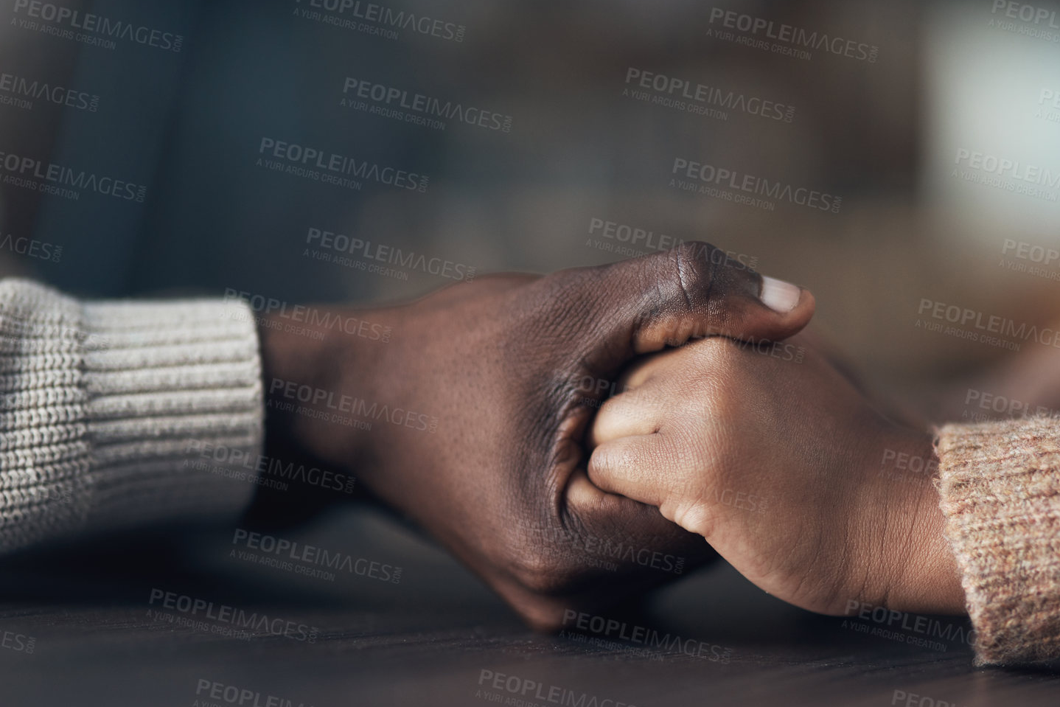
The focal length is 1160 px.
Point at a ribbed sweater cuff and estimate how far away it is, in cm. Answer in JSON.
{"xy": [170, 407], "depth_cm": 41.4}
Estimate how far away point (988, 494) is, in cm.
34.3
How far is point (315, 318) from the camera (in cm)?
45.4
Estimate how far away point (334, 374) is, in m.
0.444
